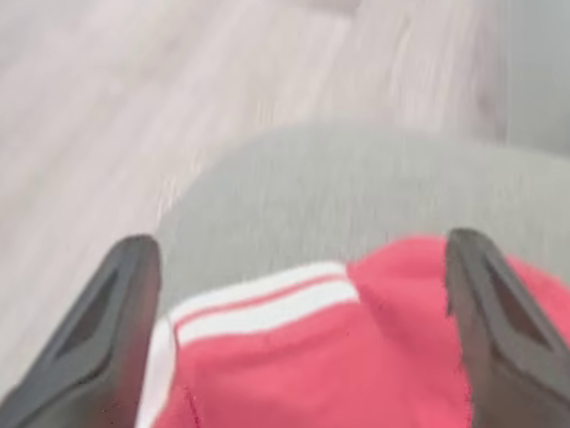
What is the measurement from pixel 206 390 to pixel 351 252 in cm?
16.1

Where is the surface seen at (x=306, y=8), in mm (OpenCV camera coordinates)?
(39, -362, 1250)

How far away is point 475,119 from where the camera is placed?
1036 millimetres

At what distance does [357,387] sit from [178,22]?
109.1 centimetres

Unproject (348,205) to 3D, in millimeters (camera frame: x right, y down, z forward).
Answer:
(32, -5, 359)

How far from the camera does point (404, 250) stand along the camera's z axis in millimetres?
237

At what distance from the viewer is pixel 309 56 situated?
114.1 centimetres

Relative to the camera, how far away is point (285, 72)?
109.8 centimetres

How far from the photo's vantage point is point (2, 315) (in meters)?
0.747

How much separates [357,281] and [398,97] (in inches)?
34.52

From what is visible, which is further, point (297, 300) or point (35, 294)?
point (35, 294)

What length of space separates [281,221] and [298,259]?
3.4 centimetres

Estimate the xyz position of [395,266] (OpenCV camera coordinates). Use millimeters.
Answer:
(36, 17, 233)

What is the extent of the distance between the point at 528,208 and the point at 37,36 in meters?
0.977

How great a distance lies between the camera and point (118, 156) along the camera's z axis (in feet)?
3.072

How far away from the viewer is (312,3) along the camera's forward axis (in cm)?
126.8

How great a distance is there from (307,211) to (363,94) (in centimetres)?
74.1

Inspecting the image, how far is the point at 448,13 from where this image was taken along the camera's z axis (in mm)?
1275

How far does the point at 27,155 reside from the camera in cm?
92.7
